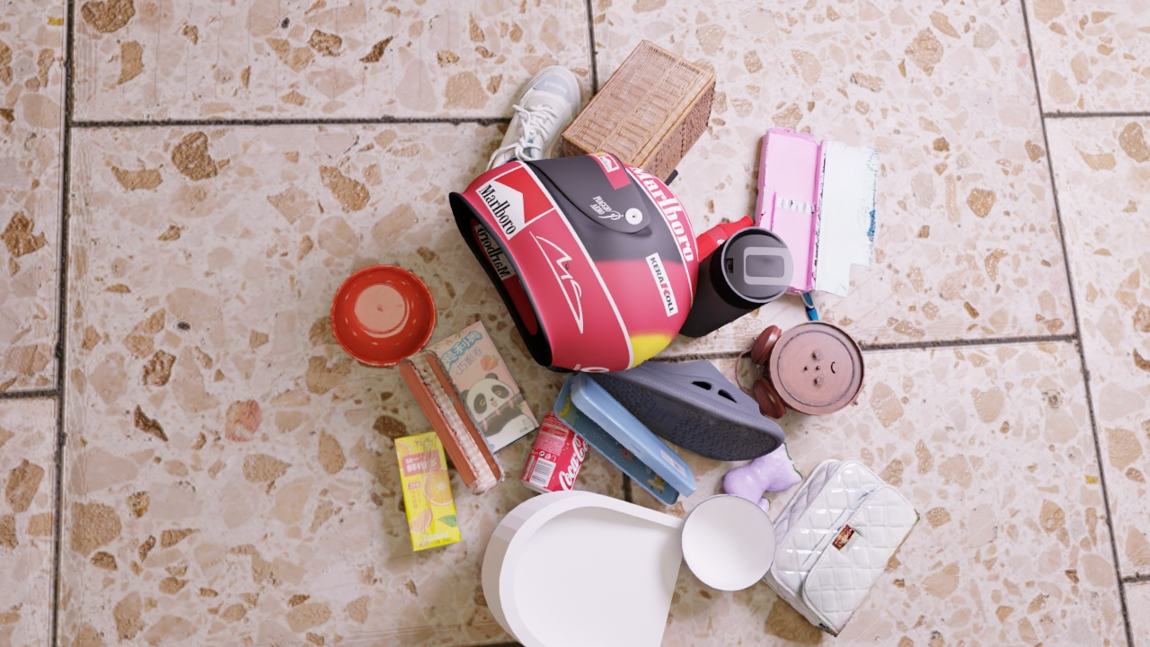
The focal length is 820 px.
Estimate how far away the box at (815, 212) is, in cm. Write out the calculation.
Edge pixels: (803, 133), (803, 293)
Physical size parallel to the image plane ≈ 21.5 cm
Apparent size = 293 - 133 = 160 px
Depth = focal length × physical size / apparent size = 820 × 21.5 / 160 = 110.2 cm
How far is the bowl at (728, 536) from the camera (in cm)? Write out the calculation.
Edge pixels: (728, 494), (728, 591)
Physical size parallel to the image plane ≈ 11.8 cm
Apparent size = 591 - 494 = 97 px
Depth = focal length × physical size / apparent size = 820 × 11.8 / 97 = 99.8 cm
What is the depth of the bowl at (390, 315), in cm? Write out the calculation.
Edge pixels: (330, 315), (437, 315)
Physical size parallel to the image plane ≈ 13.1 cm
Apparent size = 437 - 330 = 107 px
Depth = focal length × physical size / apparent size = 820 × 13.1 / 107 = 100.4 cm
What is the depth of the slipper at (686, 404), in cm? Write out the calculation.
Edge pixels: (589, 375), (783, 442)
Physical size parallel to the image plane ≈ 25.5 cm
Apparent size = √((783 - 589)² + (442 - 375)²) = 205 px
Depth = focal length × physical size / apparent size = 820 × 25.5 / 205 = 102.0 cm
